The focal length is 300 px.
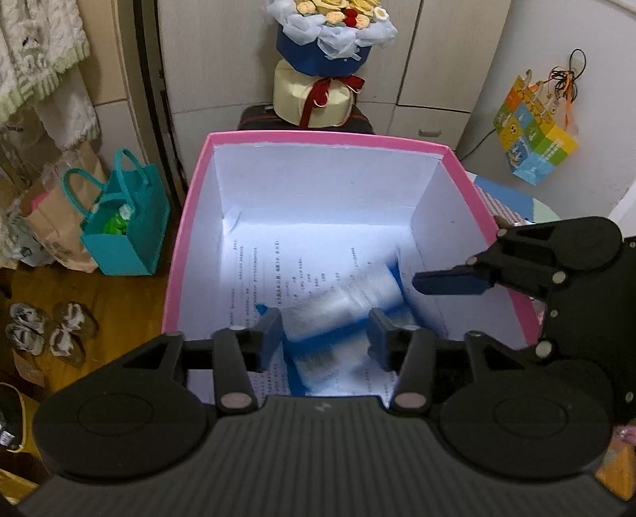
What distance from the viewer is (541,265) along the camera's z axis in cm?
11.9

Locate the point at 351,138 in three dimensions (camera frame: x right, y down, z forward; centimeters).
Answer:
(2.5, -8.4, 22.4)

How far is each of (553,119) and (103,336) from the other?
148.4 cm

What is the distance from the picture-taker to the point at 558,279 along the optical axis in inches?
4.14

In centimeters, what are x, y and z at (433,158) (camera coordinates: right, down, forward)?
(10.0, -7.6, 24.1)

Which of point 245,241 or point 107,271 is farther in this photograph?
point 107,271

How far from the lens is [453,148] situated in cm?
109.3

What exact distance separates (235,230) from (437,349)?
0.233 metres

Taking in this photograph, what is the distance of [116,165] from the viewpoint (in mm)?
589

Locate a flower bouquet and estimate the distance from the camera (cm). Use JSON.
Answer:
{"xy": [329, 24], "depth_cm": 41.7}

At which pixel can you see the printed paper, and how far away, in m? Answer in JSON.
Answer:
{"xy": [258, 274], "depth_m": 0.259}

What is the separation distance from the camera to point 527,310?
15.0cm

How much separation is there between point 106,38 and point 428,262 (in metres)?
0.995

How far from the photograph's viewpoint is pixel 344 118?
2.210ft

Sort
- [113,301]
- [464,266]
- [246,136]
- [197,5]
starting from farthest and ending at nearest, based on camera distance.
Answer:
[113,301] > [197,5] > [246,136] > [464,266]

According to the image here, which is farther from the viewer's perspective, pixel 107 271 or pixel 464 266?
pixel 107 271

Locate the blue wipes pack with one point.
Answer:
[341, 302]

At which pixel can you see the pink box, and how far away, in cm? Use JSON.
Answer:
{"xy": [186, 222], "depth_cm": 15.6}

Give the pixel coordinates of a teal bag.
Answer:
[119,230]

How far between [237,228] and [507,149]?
78.3cm

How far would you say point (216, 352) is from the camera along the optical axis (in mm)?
84

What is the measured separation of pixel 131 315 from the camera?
2.784ft
